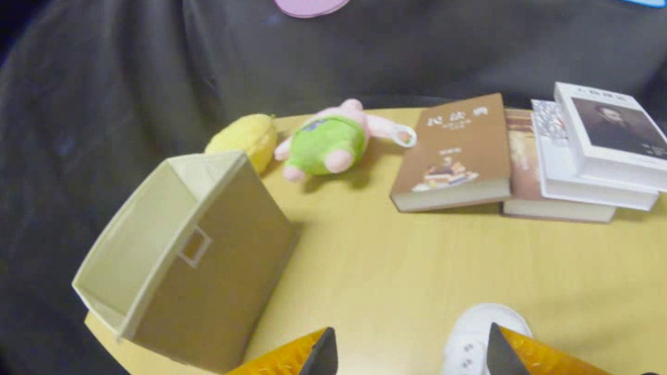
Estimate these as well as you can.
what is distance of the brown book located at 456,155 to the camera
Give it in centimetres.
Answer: Its depth is about 39.6 centimetres.
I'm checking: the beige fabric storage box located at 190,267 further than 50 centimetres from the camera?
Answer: No
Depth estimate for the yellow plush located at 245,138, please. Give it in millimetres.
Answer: That's 607 millimetres.
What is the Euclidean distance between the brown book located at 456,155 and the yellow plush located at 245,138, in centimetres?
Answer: Just about 41.7 centimetres.
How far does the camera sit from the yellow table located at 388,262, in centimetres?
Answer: I'd estimate 36.6 centimetres.
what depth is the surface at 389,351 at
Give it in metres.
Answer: 0.275 metres or so.
